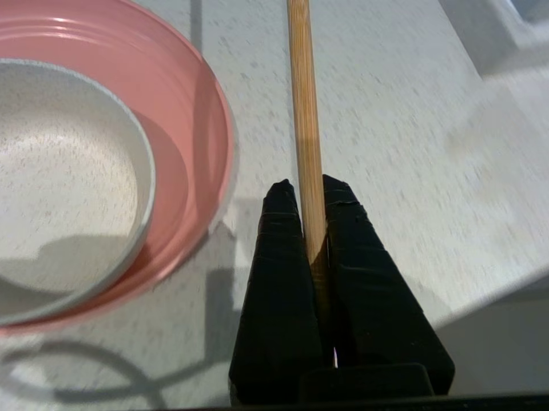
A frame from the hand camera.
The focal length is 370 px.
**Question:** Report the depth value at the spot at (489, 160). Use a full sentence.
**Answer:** From the lens, the spot at (489, 160) is about 29.2 centimeters away.

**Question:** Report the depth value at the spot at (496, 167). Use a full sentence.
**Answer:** From the lens, the spot at (496, 167) is about 29.1 centimeters away.

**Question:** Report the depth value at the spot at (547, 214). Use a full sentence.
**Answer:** From the lens, the spot at (547, 214) is about 28.9 centimeters away.

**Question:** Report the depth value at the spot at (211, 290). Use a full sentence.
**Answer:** From the lens, the spot at (211, 290) is about 20.9 centimeters away.

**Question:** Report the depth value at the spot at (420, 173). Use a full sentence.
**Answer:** From the lens, the spot at (420, 173) is about 27.0 centimeters away.

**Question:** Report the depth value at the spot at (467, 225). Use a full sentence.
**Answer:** From the lens, the spot at (467, 225) is about 26.5 centimeters away.

